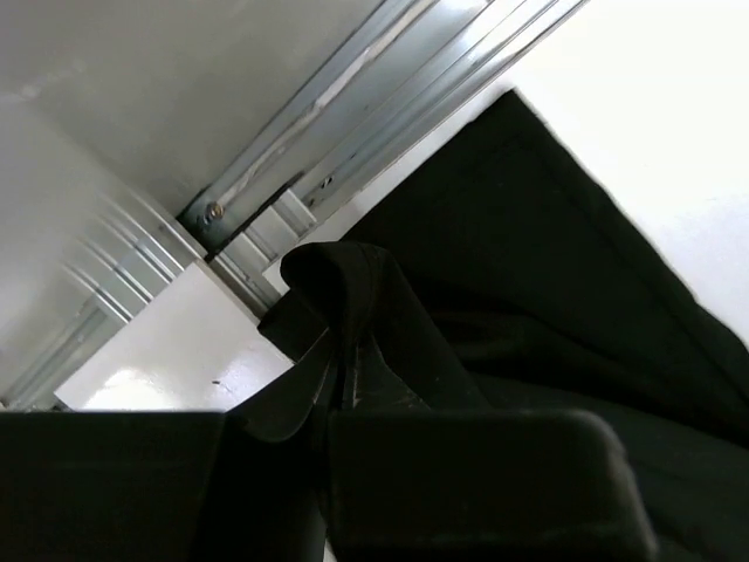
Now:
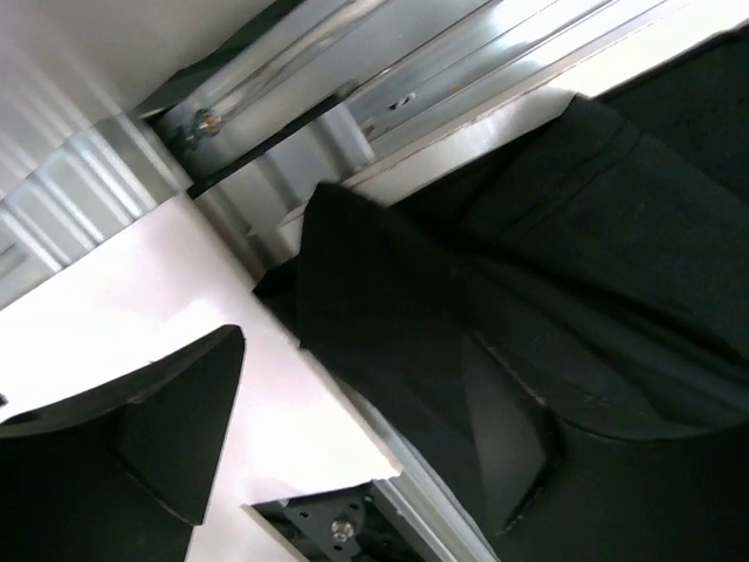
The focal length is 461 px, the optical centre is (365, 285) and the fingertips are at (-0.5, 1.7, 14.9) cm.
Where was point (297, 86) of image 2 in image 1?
[267, 180]
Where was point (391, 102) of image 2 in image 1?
[321, 183]
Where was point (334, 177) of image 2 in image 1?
[294, 234]
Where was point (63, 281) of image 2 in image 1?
[131, 331]
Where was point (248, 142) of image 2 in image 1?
[240, 220]
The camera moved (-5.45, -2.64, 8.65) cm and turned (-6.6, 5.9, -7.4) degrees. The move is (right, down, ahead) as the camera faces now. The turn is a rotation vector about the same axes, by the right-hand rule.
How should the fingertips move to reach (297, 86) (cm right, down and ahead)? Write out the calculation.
Match in image 1: (267, 180)
Lens distortion: small
Without the rotation = (267, 180) rotated by (6.6, -5.9, 7.4) degrees = (231, 103)
Disparity in x = 231 - 297 = -66 px
Pixels from centre = 231 - 365 = -134 px
Depth = (focal length * move right - pixels from centre * move ahead) / disparity = (461 * (-5.45) - (-134) * 8.65) / (-66) = (-2512.45 - (-1159.1)) / (-66) = -1353.35 / (-66) = 20.5 cm
Right of the camera = (x - centre x) * depth / focal length = (297 - 365) * 20.5 / 461 = -3.0 cm
Down from the camera = (y - centre y) * depth / focal length = (86 - 285) * 20.5 / 461 = -8.8 cm
From the fingertips = (right, down, depth) - fingertips = (-3.0, -8.8, 20.5) - (-0.5, 1.7, 14.9) = (-2.5, -10.5, 5.6) cm
Would closing now pinch that exact spot? no
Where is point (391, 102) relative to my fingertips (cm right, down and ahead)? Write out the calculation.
Match in image 1: (321, 183)
Lens distortion: small
Without the rotation = (321, 183) rotated by (6.6, -5.9, 7.4) degrees = (288, 116)
Disparity in x = 288 - 391 = -103 px
Pixels from centre = 288 - 365 = -77 px
Depth = (focal length * move right - pixels from centre * move ahead) / disparity = (461 * (-5.45) - (-77) * 8.65) / (-103) = (-2512.45 - (-666.05)) / (-103) = -1846.4 / (-103) = 17.9 cm
Right of the camera = (x - centre x) * depth / focal length = (391 - 365) * 17.9 / 461 = 1.0 cm
Down from the camera = (y - centre y) * depth / focal length = (102 - 285) * 17.9 / 461 = -7.1 cm
From the fingertips = (right, down, depth) - fingertips = (1.0, -7.1, 17.9) - (-0.5, 1.7, 14.9) = (1.5, -8.8, 3.0) cm
Would closing now pinch that exact spot? no
